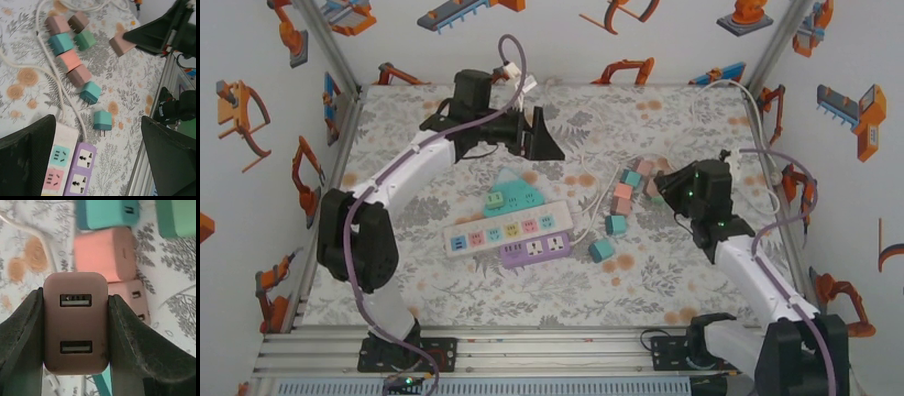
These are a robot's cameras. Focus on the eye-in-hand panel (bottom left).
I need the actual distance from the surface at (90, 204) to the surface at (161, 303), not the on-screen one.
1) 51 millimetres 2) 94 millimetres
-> 2) 94 millimetres
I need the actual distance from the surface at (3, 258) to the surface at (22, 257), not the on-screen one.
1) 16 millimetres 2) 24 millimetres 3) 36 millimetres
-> 3) 36 millimetres
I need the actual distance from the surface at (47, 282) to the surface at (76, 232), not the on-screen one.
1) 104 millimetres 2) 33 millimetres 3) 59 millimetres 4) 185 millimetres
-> 4) 185 millimetres
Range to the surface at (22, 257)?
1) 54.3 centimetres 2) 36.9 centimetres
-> 2) 36.9 centimetres
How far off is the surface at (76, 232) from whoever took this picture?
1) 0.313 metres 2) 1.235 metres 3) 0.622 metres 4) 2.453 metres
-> 1) 0.313 metres
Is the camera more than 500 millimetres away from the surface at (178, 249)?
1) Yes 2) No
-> 2) No
